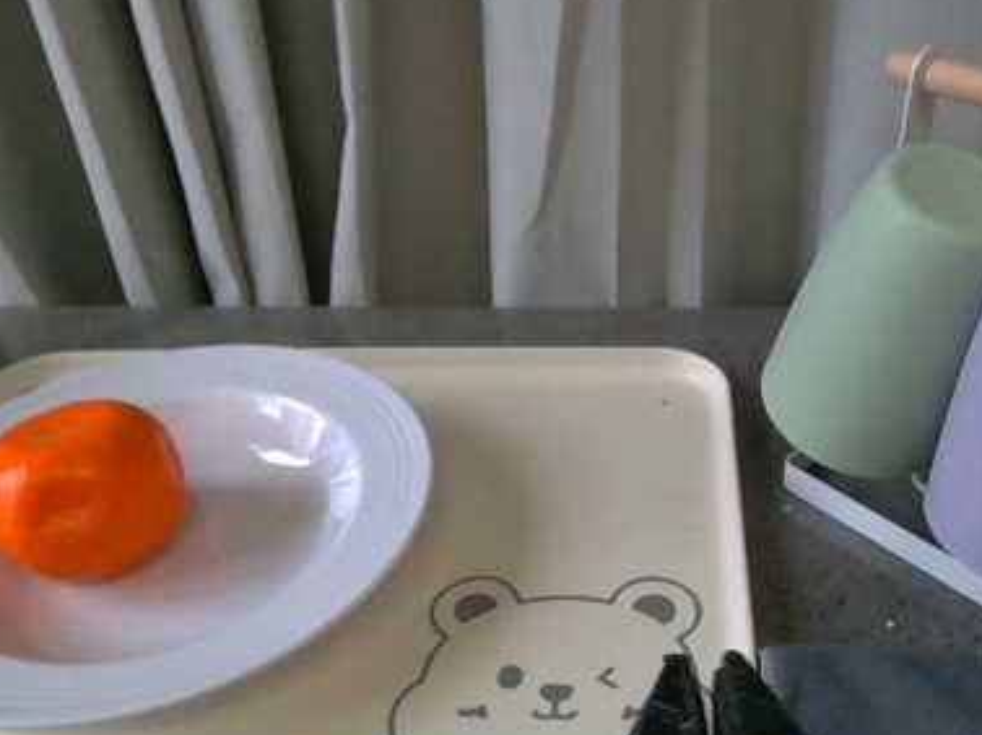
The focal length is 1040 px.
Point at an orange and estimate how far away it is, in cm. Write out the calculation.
Location: (81, 489)
Edge pixels: (80, 401), (80, 580)
Apparent size = 580 - 401 = 179 px
Real size: about 6.9 cm
Distance from the camera = focal length * real size / apparent size = 1040 * 6.9 / 179 = 40.1 cm
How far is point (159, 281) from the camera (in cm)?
60.1
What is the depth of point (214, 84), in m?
0.521
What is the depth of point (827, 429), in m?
0.377
